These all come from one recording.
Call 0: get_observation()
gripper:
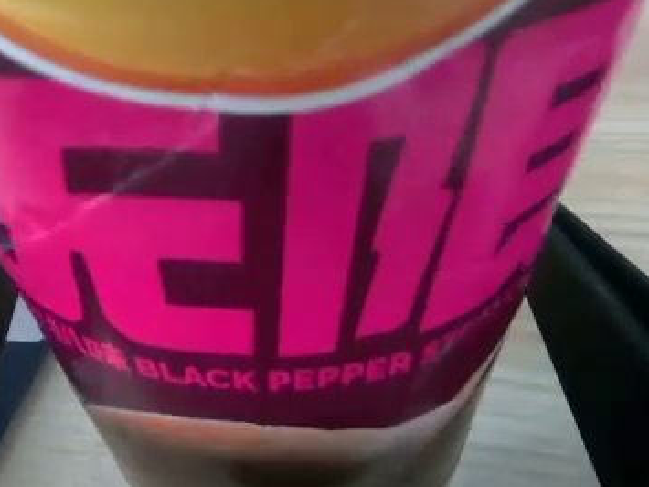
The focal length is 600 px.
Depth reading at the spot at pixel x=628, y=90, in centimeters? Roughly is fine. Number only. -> 28
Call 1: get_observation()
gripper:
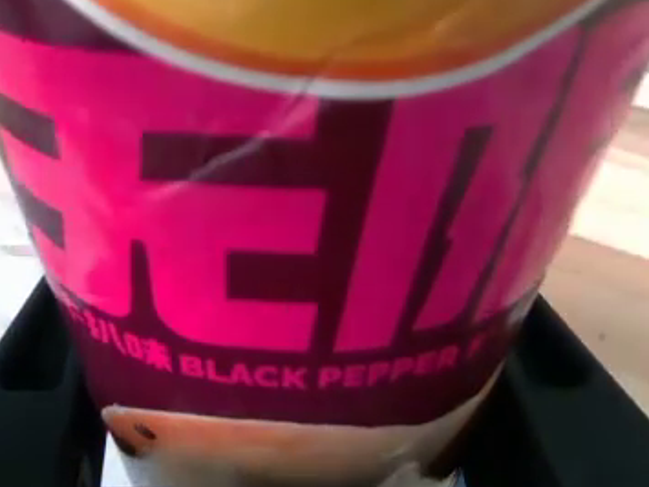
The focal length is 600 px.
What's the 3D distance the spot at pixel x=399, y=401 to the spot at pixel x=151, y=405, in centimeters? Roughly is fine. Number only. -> 3
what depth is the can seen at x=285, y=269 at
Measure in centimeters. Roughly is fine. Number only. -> 5
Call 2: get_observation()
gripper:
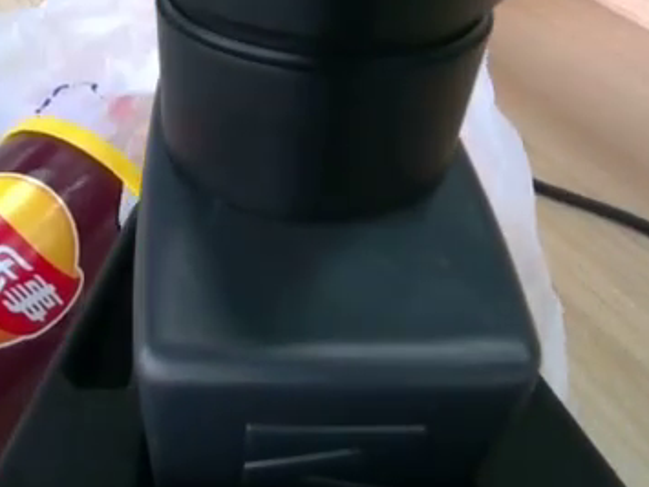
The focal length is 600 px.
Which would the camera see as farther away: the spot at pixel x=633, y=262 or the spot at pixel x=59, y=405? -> spot at pixel x=633, y=262
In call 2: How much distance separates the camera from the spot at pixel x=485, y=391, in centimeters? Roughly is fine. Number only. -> 6
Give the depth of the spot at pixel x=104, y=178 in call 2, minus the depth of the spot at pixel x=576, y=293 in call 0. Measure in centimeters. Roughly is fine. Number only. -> 7
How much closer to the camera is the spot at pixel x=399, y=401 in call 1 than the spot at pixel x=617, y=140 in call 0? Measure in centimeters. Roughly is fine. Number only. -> 18
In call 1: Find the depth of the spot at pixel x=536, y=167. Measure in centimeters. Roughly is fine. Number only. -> 5
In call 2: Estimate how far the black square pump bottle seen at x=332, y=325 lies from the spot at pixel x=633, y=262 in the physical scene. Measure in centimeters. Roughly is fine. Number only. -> 27
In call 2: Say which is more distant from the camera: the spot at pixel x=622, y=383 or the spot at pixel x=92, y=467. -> spot at pixel x=622, y=383
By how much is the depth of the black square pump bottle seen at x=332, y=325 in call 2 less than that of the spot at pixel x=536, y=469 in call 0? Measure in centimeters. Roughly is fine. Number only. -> 10
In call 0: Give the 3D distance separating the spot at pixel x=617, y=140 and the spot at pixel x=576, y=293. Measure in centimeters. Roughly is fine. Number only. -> 17
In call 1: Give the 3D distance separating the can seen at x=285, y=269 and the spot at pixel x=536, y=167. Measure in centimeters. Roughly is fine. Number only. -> 2
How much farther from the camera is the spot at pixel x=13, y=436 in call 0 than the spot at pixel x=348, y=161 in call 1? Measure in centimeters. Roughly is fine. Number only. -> 11
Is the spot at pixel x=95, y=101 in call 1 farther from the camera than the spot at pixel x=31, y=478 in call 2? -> Nope
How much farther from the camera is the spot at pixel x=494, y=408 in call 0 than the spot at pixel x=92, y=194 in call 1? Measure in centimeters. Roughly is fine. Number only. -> 12
